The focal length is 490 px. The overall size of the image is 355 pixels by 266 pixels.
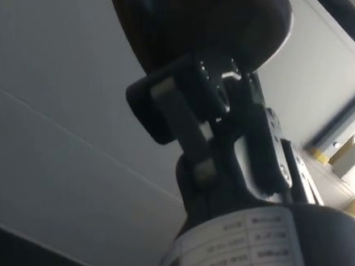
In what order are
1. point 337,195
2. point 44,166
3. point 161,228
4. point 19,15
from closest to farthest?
point 19,15 → point 44,166 → point 161,228 → point 337,195

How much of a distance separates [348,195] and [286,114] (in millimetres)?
481

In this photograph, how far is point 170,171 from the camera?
163.6cm

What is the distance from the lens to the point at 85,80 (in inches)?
56.09

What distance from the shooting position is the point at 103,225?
165.5 cm

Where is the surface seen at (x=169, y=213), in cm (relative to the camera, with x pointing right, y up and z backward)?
(-2.7, -28.0, -170.7)

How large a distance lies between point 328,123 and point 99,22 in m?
0.940

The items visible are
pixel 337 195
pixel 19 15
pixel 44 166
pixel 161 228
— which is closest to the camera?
pixel 19 15

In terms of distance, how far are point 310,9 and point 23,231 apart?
1176mm

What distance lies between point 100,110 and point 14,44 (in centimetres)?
30.6

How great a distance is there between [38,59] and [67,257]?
0.706 metres

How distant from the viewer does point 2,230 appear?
158.0 cm

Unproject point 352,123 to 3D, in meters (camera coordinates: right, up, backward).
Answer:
(0.638, 0.034, -1.802)

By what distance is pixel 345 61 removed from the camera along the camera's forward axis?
172.0cm

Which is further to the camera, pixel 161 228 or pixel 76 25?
pixel 161 228

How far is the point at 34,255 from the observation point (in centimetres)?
157.1

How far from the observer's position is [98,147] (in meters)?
1.527

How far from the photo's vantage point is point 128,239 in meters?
1.707

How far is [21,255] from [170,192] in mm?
515

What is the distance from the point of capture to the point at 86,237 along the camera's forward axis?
65.29 inches

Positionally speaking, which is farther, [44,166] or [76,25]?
[44,166]

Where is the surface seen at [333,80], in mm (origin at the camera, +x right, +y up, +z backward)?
(549, 183, -1742)
